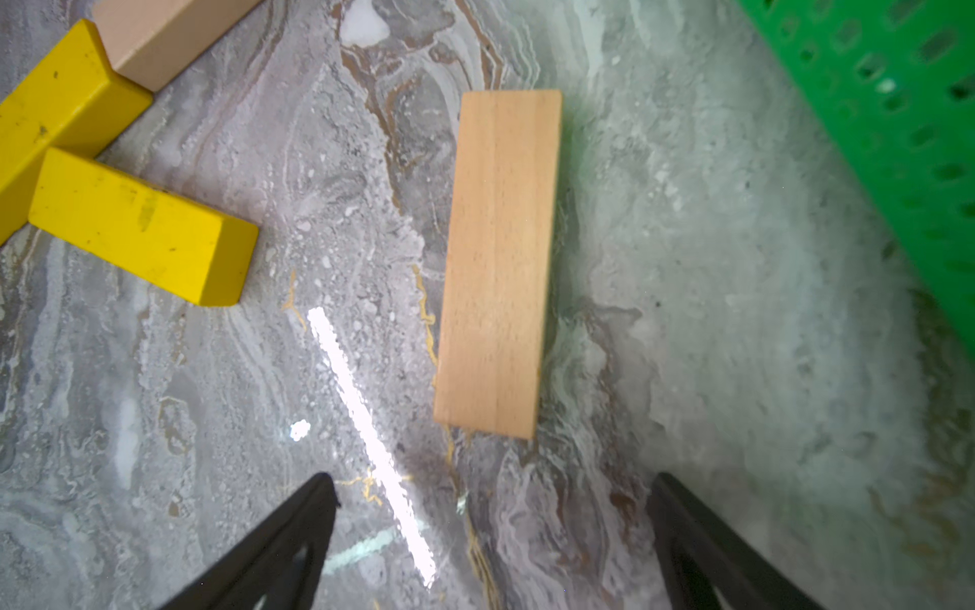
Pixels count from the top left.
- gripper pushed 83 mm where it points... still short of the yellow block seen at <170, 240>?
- No.
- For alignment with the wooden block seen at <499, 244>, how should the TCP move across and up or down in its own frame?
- Right by 2 mm, then up by 58 mm.
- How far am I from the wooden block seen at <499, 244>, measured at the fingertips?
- 65 mm.
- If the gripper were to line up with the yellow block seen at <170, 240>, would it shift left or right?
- Left.
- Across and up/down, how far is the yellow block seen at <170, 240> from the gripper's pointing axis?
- Left by 111 mm, then up by 52 mm.
